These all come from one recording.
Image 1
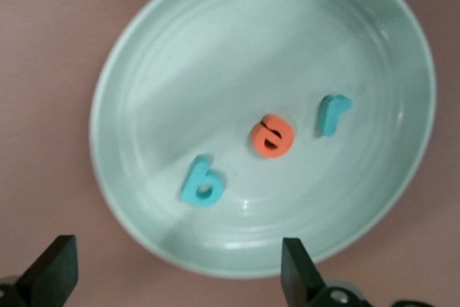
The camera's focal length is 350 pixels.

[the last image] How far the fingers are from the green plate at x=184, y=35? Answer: About 10.9 cm.
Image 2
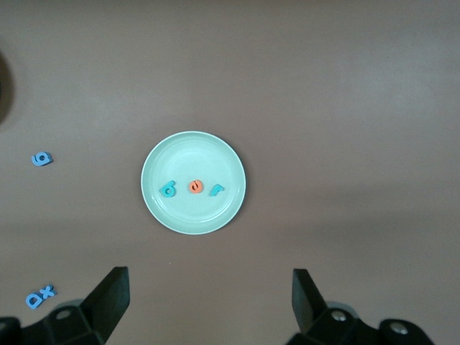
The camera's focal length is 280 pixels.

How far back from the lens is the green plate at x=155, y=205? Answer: About 54.5 cm.
